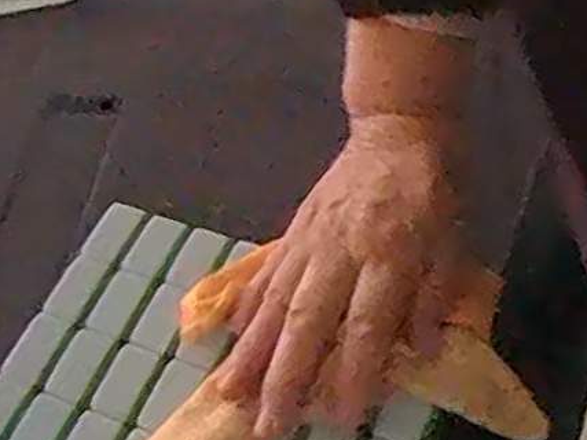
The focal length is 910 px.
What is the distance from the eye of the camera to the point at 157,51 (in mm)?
687

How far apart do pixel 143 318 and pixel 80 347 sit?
32 mm

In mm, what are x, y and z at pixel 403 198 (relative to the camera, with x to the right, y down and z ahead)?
(48, -9, 395)

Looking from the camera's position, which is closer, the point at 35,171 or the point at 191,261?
the point at 191,261

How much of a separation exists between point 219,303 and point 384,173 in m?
0.097

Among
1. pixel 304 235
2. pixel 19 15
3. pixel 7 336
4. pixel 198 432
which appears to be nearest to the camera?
pixel 198 432

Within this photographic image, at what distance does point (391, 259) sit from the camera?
0.386 m

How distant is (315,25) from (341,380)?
41.1 centimetres

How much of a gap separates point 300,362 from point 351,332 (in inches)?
0.99

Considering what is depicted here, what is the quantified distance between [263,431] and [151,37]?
0.390m

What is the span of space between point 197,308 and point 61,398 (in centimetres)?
7.3

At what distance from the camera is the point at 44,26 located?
0.654 m

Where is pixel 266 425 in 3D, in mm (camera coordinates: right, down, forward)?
(-11, 86, 382)

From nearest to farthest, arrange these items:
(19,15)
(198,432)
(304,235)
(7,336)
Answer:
(198,432) < (304,235) < (7,336) < (19,15)

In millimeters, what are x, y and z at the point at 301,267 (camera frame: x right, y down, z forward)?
(4, 21, 409)

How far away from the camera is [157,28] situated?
68.7cm

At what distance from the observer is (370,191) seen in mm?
403

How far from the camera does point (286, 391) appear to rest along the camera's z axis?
384 mm

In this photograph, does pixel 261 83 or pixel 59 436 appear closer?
pixel 59 436

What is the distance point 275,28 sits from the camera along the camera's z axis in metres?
0.717

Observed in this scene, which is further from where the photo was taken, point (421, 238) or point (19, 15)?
point (19, 15)

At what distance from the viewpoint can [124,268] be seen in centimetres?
45.7

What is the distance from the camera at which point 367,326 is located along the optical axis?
380 mm
